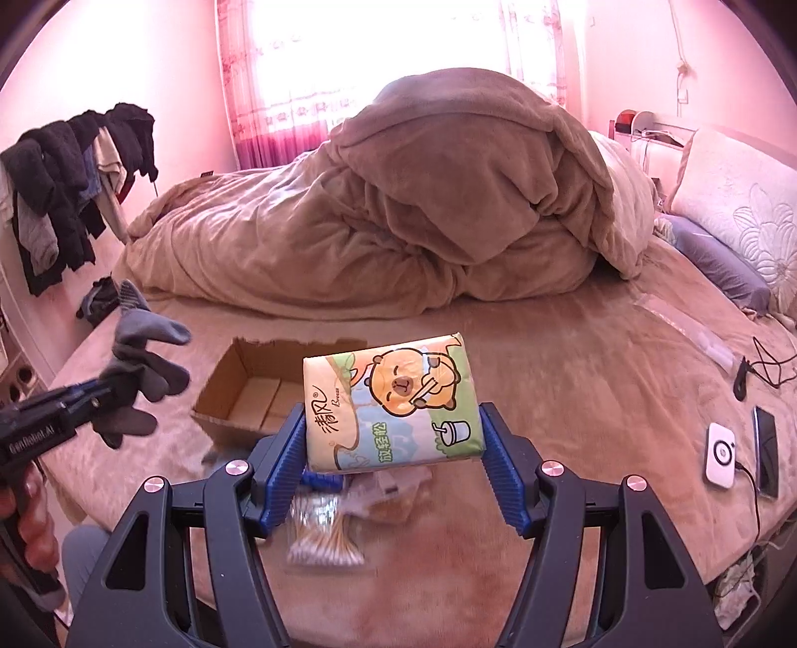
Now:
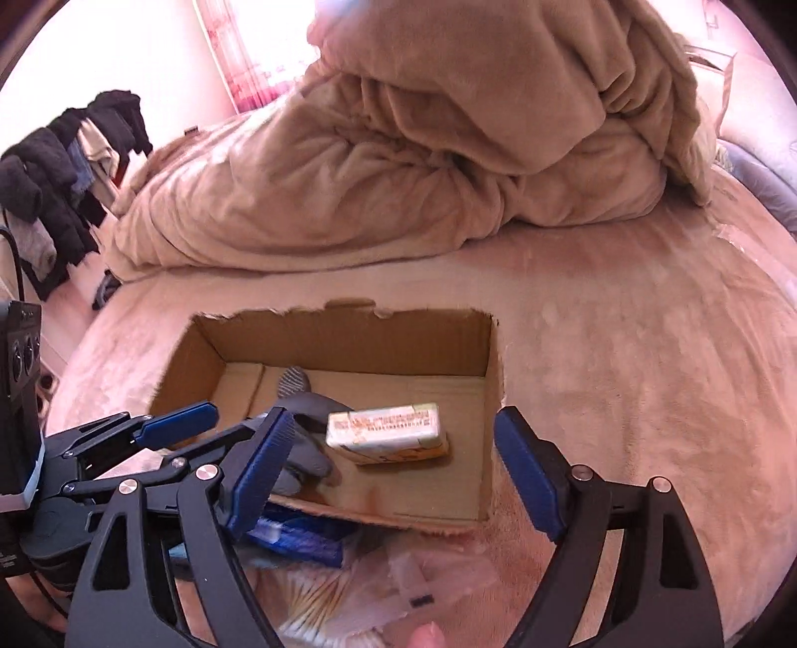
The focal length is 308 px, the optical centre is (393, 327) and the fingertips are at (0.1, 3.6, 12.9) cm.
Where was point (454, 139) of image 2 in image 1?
[424, 238]
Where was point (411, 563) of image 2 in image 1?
[385, 471]
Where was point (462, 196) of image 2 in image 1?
[426, 277]
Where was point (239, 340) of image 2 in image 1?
[267, 360]
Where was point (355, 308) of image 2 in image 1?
[355, 345]
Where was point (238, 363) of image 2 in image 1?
[260, 377]
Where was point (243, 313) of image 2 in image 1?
[276, 341]
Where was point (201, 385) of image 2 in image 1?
[233, 390]
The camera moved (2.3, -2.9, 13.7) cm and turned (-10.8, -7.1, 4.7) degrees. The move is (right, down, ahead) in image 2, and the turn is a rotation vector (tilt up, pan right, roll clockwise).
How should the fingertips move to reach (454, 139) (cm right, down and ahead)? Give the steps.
Match in image 1: (424, 238)
Lens distortion: too large to triangulate
Depth ≈ 25.9 cm
Right of the camera ≈ 6.0 cm
Down from the camera ≈ -18.5 cm
Offset = (right, down, depth) - fingertips = (6.0, -18.5, 25.9) - (0.1, 3.6, 12.9) = (5.9, -22.1, 13.0) cm
Is that point where the fingertips would close? no
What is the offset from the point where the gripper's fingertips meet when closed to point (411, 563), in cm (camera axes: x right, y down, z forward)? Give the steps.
Match in image 1: (385, 471)
Lens distortion: too large to triangulate
Depth ≈ 10.1 cm
Right of the camera ≈ 0.7 cm
Down from the camera ≈ 9.9 cm
Offset = (right, down, depth) - fingertips = (0.7, 9.9, 10.1) - (0.1, 3.6, 12.9) = (0.6, 6.3, -2.8) cm
Is that point where the fingertips would close? no
